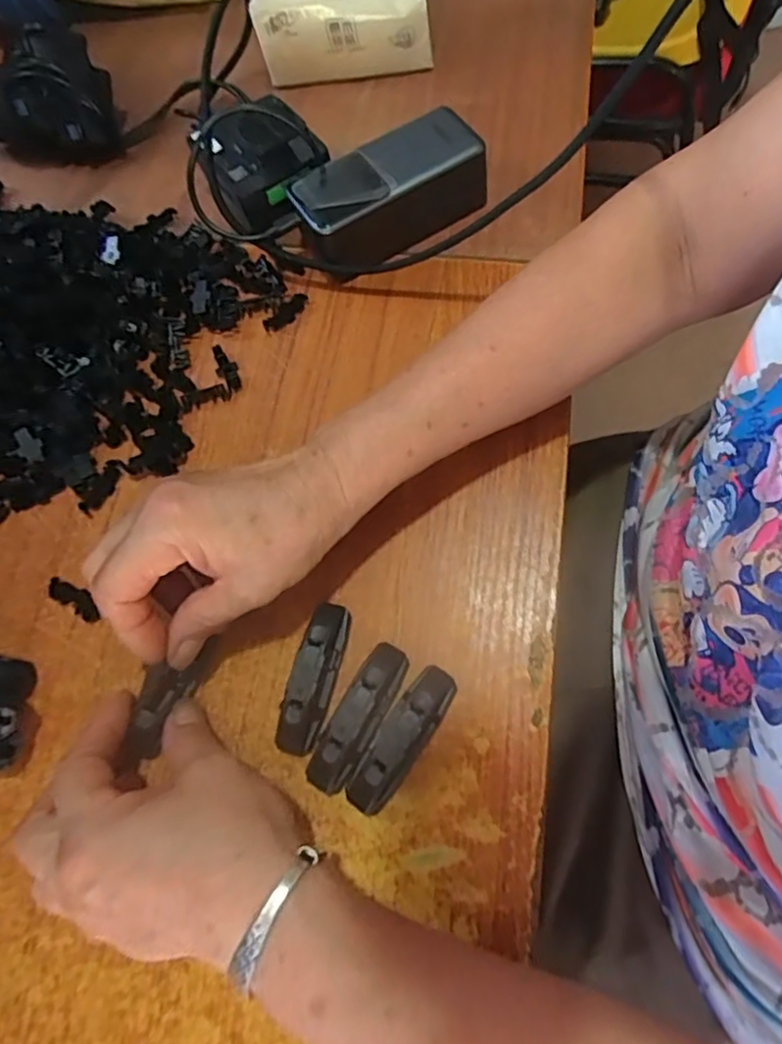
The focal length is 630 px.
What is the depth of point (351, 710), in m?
0.31
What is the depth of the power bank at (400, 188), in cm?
43.1
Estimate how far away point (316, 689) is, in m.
0.32
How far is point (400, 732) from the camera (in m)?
0.30
